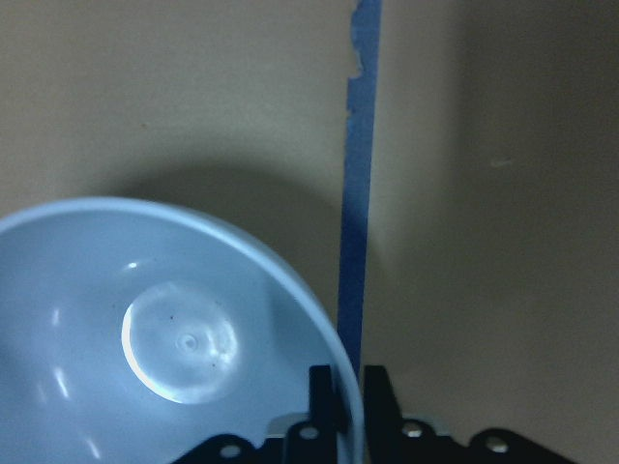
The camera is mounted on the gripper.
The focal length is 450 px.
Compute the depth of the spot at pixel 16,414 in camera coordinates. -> roughly 165 mm
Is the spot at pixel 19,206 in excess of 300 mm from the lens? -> no
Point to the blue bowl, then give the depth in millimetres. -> 146,366, 185 mm
